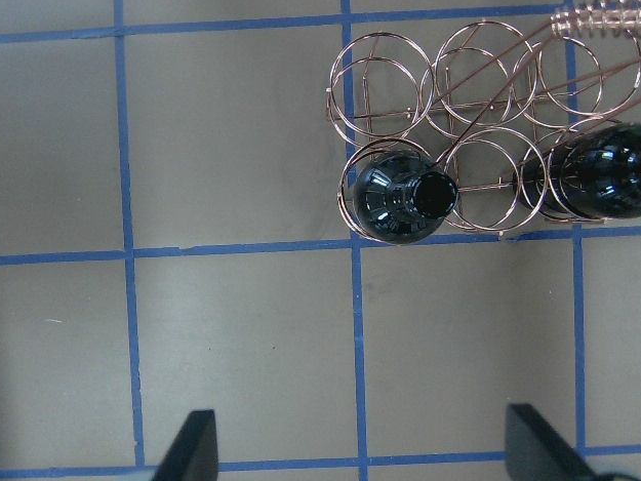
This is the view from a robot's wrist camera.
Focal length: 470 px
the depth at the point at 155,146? Approximately 511 mm.
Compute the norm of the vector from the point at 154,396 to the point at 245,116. It comes to 320 mm.
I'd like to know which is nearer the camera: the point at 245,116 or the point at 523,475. The point at 523,475 sits closer.
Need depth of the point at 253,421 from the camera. 519 mm.
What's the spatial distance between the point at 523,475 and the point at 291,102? About 440 mm apart.
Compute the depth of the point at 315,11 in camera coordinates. Roughly 502 mm from the viewpoint.
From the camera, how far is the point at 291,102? It's 506 mm away.
